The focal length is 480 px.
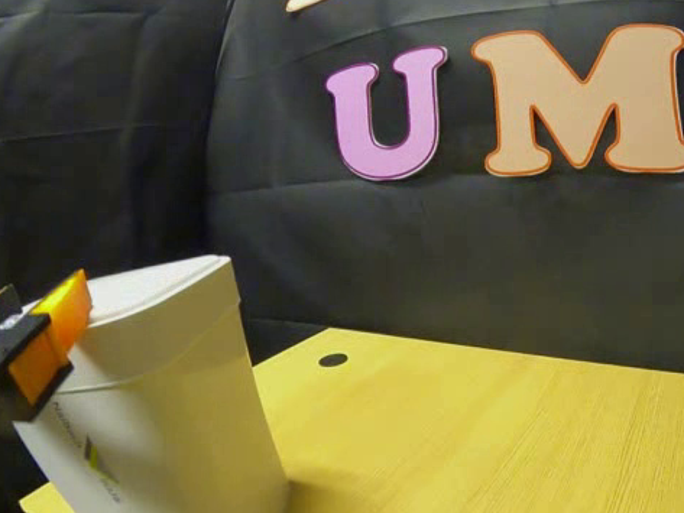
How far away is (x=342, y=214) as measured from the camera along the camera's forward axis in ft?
3.27

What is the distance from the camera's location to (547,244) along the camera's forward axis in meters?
0.72

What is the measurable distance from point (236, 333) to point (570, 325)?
0.55 meters

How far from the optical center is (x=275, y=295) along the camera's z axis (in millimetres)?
1163

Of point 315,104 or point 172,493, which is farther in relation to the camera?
point 315,104

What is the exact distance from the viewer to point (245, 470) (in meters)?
0.37

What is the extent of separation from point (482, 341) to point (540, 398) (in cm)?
25.3

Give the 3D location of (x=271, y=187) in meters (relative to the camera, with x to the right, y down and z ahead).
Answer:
(-0.176, -0.194, 1.139)

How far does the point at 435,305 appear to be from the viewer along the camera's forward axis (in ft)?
2.86

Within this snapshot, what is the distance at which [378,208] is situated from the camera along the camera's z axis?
93.4cm

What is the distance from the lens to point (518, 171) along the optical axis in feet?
2.42

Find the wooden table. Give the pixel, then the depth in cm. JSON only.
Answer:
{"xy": [600, 499], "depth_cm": 33.6}

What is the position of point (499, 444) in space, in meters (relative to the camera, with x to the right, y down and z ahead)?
(0.173, 0.238, 0.474)

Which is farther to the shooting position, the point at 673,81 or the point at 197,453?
the point at 673,81

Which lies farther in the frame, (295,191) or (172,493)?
(295,191)

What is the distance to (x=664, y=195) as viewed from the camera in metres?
0.58

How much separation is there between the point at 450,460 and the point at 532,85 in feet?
2.16

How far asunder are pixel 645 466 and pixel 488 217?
527 mm
